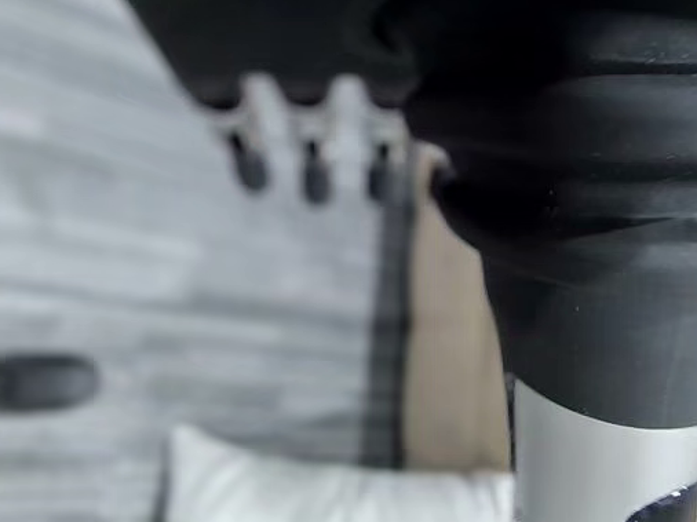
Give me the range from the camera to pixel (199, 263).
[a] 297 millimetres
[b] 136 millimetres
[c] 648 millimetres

c

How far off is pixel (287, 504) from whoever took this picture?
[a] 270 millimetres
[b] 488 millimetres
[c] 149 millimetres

b

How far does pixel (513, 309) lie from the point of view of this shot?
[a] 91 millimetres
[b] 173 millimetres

a

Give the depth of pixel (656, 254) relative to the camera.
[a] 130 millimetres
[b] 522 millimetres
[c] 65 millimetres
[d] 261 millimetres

c

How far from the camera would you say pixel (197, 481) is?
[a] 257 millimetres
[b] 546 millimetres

b

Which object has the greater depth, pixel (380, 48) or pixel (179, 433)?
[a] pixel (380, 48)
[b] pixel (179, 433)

b

